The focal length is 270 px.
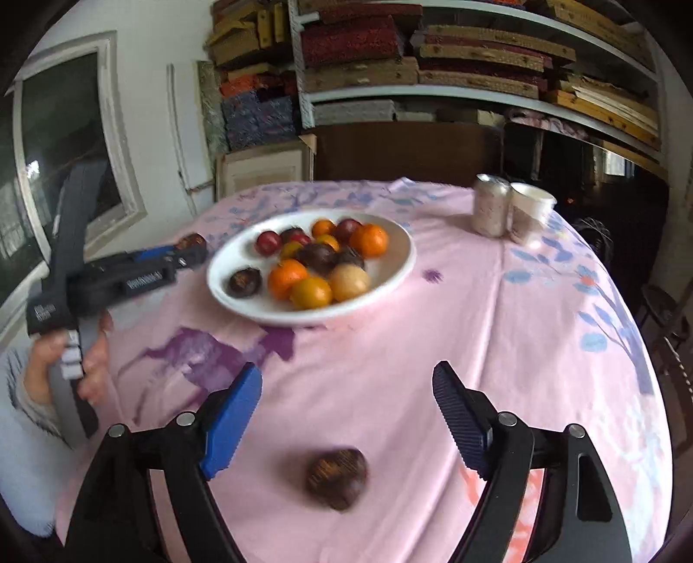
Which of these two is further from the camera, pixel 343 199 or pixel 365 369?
pixel 343 199

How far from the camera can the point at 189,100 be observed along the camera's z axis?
0.998m

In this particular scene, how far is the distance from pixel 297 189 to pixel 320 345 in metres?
0.500

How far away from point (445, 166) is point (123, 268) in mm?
1157

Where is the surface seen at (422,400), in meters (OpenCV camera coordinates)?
(0.056, 0.079, 0.185)

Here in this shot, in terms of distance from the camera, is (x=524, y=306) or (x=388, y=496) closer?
(x=388, y=496)

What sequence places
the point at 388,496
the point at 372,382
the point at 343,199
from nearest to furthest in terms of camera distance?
the point at 388,496 < the point at 372,382 < the point at 343,199

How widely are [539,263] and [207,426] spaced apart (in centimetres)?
39.3

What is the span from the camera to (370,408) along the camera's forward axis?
187 mm

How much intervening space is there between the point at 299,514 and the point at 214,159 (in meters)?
1.744

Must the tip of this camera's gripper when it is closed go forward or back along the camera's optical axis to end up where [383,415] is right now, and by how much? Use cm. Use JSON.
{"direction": "forward", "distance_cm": 5.1}

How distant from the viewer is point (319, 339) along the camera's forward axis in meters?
0.247

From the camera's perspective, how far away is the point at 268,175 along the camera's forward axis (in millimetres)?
1246

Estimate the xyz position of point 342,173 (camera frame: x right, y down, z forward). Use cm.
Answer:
(-2.9, -57.8, 117.1)

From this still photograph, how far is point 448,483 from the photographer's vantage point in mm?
130

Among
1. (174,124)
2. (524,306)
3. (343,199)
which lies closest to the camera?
(524,306)

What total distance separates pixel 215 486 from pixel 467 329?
0.827ft

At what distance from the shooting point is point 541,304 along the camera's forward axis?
9.39 inches

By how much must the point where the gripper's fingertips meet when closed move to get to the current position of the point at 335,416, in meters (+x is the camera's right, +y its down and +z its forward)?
(-0.011, 0.054, 0.055)

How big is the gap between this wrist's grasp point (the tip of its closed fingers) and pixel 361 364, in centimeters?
9.5

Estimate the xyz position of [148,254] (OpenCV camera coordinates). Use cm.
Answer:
(-19.5, -4.0, 20.4)

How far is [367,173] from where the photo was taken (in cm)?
113.2

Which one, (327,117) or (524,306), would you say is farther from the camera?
(327,117)

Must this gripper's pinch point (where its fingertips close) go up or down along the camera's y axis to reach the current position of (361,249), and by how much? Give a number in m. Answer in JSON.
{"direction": "up", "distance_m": 0.091}

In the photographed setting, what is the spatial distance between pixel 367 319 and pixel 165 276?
186 millimetres

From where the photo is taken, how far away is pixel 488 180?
1.125 feet

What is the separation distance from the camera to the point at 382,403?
0.189 metres
